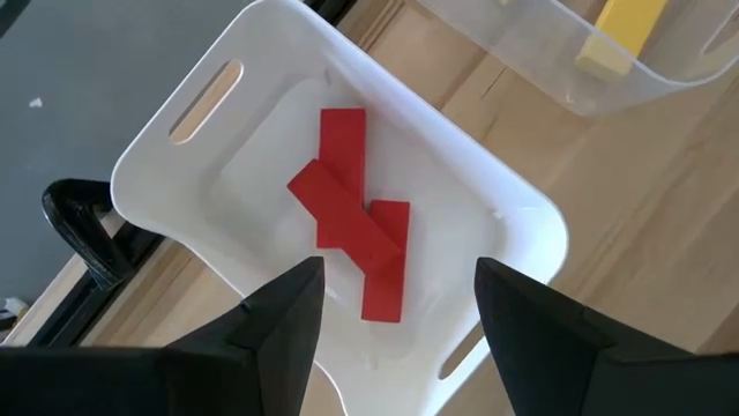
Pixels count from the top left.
After turning the printed photo 180 degrees, which side of the red block located at (383,281) is the yellow block located at (627,21) on, left or right?
left

Would pulling the yellow block located at (627,21) toward the red block located at (383,281) mean dragging it to the right in the image?
no

Counting pixel rows from the top of the image, which of the red block located at (383,281) or the yellow block located at (627,21) has the lower row index?
the yellow block

Compared with the red block located at (383,281), does the yellow block located at (627,21) have more room between it and the photo's top edge?
no

